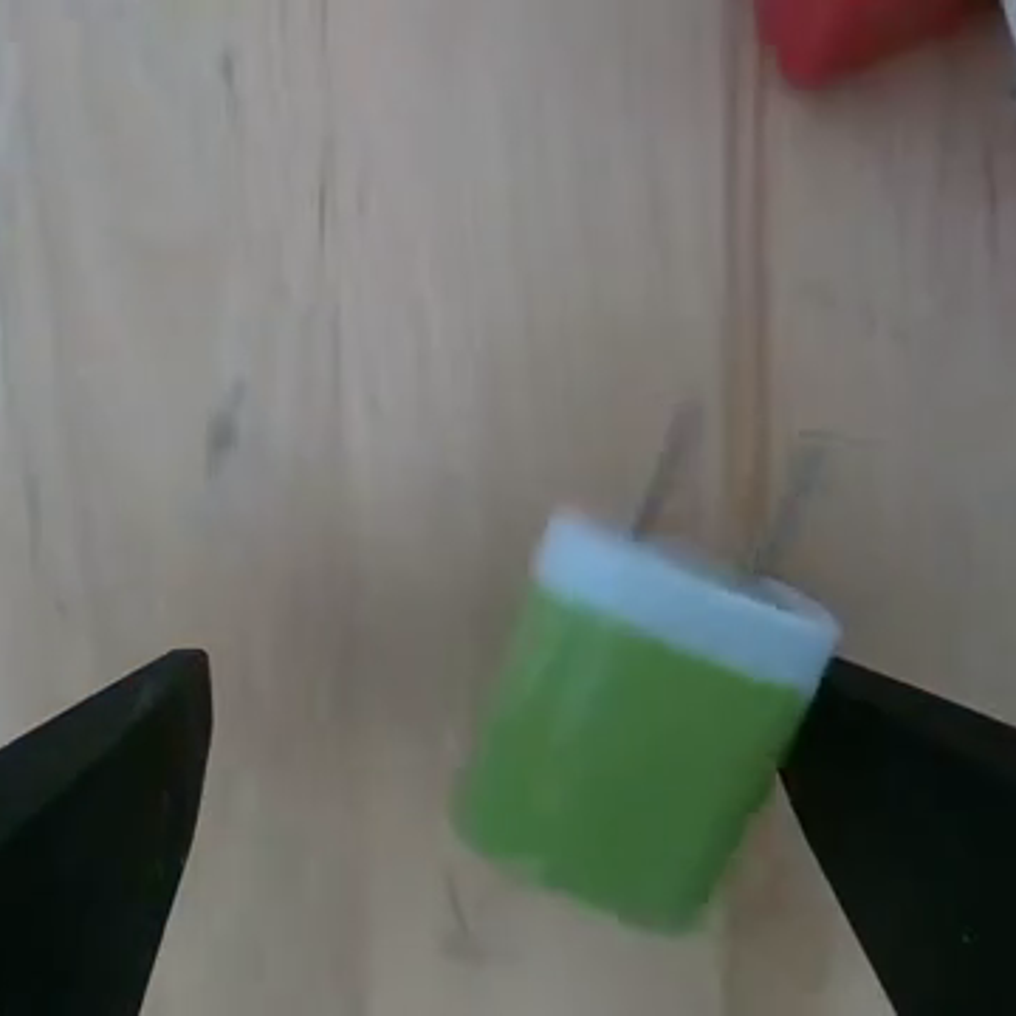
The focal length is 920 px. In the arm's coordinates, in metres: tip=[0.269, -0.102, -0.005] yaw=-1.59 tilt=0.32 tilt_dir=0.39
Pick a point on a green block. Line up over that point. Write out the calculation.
Green block: at (642, 740)
Spot straight below the gripper: (484, 676)
Gap right in the picture ≈ 0.016 m
Gap up in the picture ≈ -0.002 m
Picture right, in the arm's axes = (cos(yaw), sin(yaw)) = (cos(-1.59), sin(-1.59)) = (-0.019, -1.000)
Picture up, in the arm's axes = (-sin(yaw), cos(yaw)) = (1.000, -0.019)
Move = gap right · picture right + gap up · picture up = 0.016 · (-0.019, -1.000) + (-0.002) · (1.000, -0.019) = (-0.002, -0.016) m
New position = tip + move = (0.269, -0.102) + (-0.002, -0.016) = (0.267, -0.118) m
Length of the move = √((-0.002)² + (-0.016)²) = 0.016 m
Lined up before the move (within 0.02 m)? 0.016 < 0.02, so yes
